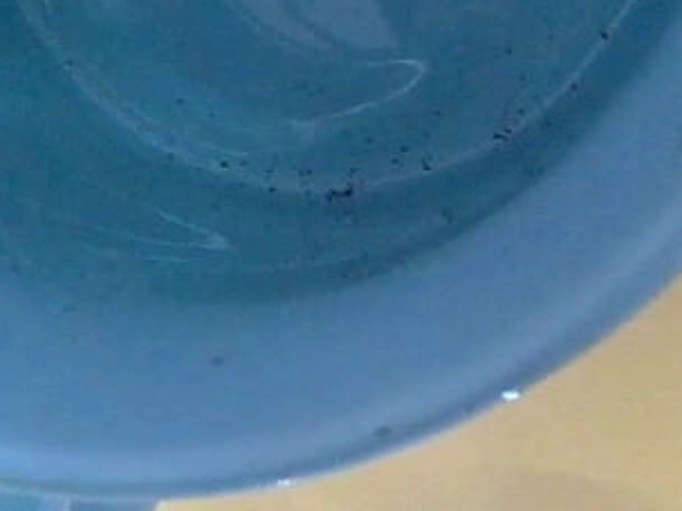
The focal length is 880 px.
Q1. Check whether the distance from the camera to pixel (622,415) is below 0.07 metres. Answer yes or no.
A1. No

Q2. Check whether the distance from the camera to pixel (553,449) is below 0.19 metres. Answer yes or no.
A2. Yes

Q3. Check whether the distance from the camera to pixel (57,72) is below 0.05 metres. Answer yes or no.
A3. No

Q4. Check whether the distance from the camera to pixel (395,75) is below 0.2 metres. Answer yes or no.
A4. Yes

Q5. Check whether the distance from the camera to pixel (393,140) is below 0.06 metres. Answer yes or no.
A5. No

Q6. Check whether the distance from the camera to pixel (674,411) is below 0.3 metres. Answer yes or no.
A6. Yes

